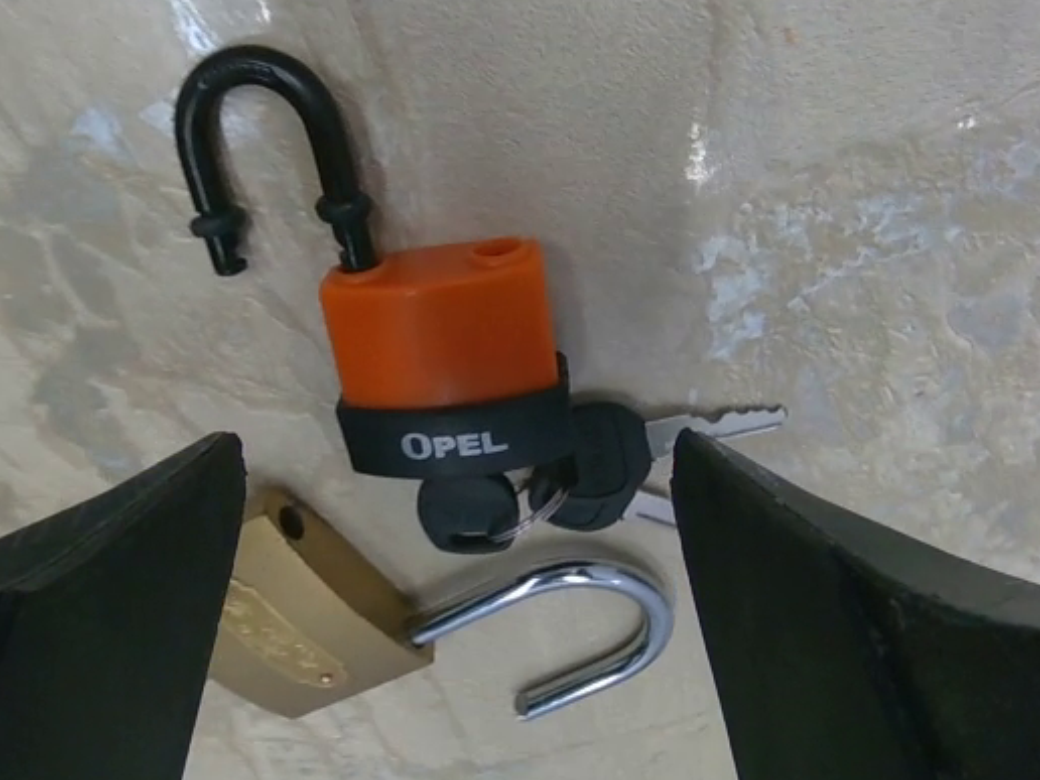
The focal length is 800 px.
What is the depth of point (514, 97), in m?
0.14
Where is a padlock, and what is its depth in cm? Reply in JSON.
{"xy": [319, 631], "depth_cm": 19.6}
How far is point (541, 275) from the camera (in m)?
0.14
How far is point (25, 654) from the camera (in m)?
0.08
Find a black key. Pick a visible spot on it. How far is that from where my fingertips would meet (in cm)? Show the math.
Where the fingertips would meet: at (455, 448), depth ≈ 14.9 cm
Black key: at (462, 512), depth ≈ 17.1 cm
Ahead = object depth - fingertip depth = 17.1 - 14.9 = 2.2 cm
Right of the fingertips ≈ 0.1 cm
Down from the fingertips ≈ 1.7 cm
Straight-line distance = √(ahead² + right² + down²) = √(2.2² + 0.1² + 1.7²) = 2.8 cm
